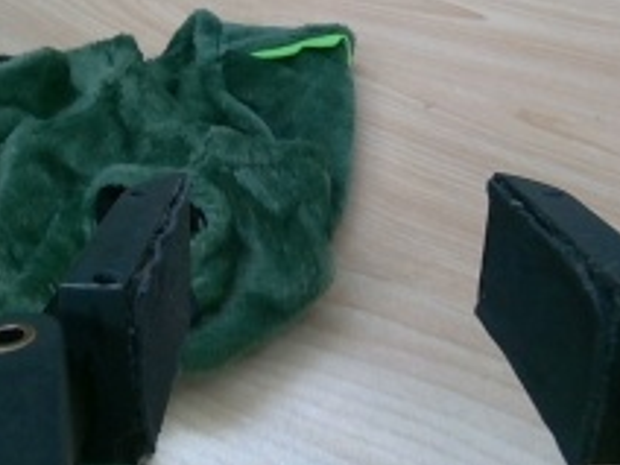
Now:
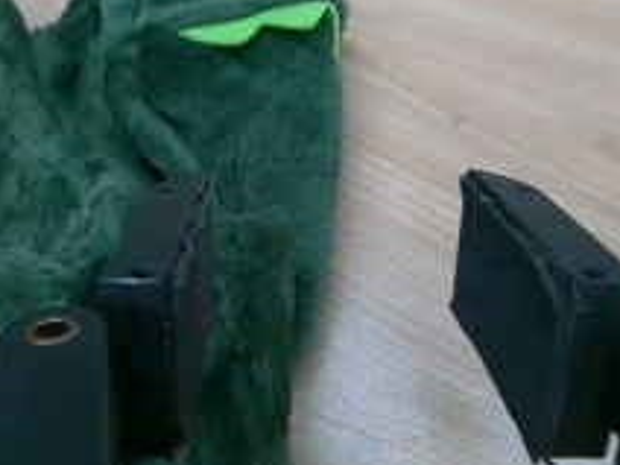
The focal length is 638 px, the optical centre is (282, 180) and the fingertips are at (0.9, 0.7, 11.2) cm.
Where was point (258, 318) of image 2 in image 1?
[311, 184]
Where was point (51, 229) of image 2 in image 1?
[178, 162]
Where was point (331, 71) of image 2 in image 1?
[347, 72]
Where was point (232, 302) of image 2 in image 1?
[296, 178]
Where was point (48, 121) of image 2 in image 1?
[167, 107]
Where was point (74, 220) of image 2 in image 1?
[193, 155]
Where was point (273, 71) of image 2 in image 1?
[311, 71]
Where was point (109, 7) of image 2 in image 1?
[200, 42]
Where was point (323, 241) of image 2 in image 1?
[344, 163]
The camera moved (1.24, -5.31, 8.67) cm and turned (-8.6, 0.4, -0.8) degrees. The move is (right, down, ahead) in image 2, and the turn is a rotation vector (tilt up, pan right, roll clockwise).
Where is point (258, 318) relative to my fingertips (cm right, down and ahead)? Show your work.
In image 1: (311, 184)
Lens distortion: small
With the camera's turn undone = (311, 184) rotated by (8.6, -0.4, 0.8) degrees = (307, 88)
Disparity in y = 88 − 318 = -230 px
Pixels from centre = 88 − 180 = -92 px
Depth = (focal length × move down − pixels from centre × move ahead) / disparity = (638 × (-5.31) − (-92) × 8.67) / (-230) = (-3387.78 − (-797.64)) / (-230) = -2590.14 / (-230) = 11.3 cm
Right of the camera = (x − centre x) × depth / focal length = (258 − 282) × 11.3 / 638 = -0.4 cm
Down from the camera = (y − centre y) × depth / focal length = (318 − 180) × 11.3 / 638 = 2.4 cm
From the fingertips = (right, down, depth) − fingertips = (-0.4, 2.4, 11.3) − (0.9, 0.7, 11.2) = (-1.3, 1.7, 0.1) cm
Between the fingers? maybe
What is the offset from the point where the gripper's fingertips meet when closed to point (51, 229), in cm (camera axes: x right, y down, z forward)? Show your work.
In image 1: (178, 162)
Lens distortion: small
With the camera's turn undone = (178, 162) rotated by (8.6, -0.4, 0.8) degrees = (173, 63)
Disparity in y = 63 − 229 = -166 px
Pixels from centre = 63 − 180 = -117 px
Depth = (focal length × move down − pixels from centre × move ahead) / disparity = (638 × (-5.31) − (-117) × 8.67) / (-166) = (-3387.78 − (-1014.39)) / (-166) = -2373.39 / (-166) = 14.3 cm
Right of the camera = (x − centre x) × depth / focal length = (51 − 282) × 14.3 / 638 = -5.2 cm
Down from the camera = (y − centre y) × depth / focal length = (229 − 180) × 14.3 / 638 = 1.1 cm
From the fingertips = (right, down, depth) − fingertips = (-5.2, 1.1, 14.3) − (0.9, 0.7, 11.2) = (-6.1, 0.4, 3.1) cm
Between the fingers? no
